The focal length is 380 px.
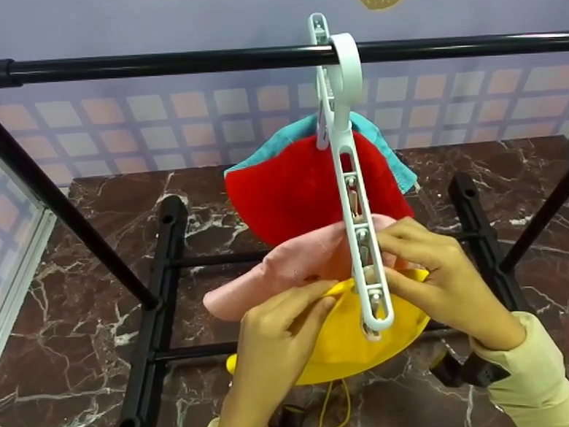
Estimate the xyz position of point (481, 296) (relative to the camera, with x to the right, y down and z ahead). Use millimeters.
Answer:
(162, 69, 297)

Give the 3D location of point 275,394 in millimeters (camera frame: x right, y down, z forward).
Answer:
(-8, 154, 328)

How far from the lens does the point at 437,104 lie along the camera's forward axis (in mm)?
768

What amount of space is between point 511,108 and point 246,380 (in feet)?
2.571

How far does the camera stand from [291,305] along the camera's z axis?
1.097 feet

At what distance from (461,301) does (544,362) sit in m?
0.088

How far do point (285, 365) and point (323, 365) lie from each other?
0.091 m

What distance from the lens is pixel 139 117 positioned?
76.5cm

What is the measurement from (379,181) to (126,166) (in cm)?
57.9

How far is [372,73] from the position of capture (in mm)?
712

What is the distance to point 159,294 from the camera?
0.618m

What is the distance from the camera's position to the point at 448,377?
35.2cm

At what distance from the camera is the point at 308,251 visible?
1.316 feet

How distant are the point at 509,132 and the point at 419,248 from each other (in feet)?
2.266

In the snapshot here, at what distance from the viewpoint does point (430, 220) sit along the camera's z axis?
708mm

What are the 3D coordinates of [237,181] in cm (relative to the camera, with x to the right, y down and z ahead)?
(-6.0, -4.1, 51.2)

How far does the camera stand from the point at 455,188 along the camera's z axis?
716mm
